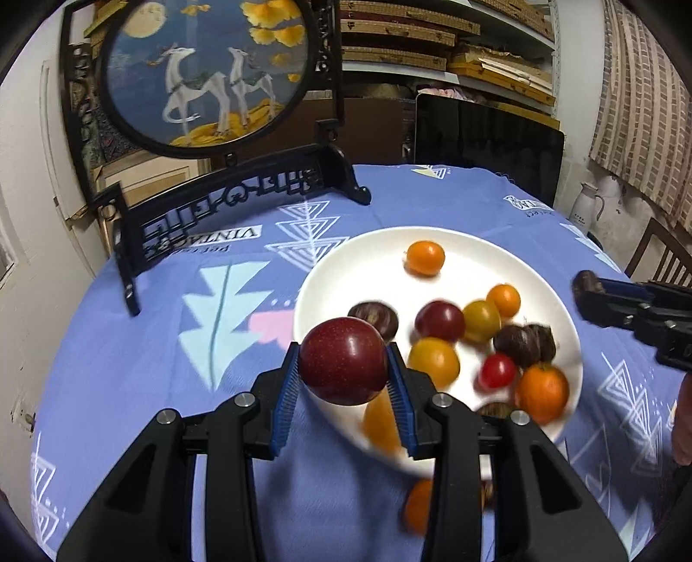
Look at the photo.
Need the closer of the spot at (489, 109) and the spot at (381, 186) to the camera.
the spot at (381, 186)
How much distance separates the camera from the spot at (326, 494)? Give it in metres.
about 0.127 meters
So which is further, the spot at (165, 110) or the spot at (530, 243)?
the spot at (530, 243)
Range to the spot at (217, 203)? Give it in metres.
about 0.329 meters
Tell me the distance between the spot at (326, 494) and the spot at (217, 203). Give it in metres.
about 0.355 meters
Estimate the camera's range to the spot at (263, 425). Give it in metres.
about 0.068 meters
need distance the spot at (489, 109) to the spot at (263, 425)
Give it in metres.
about 1.329 meters
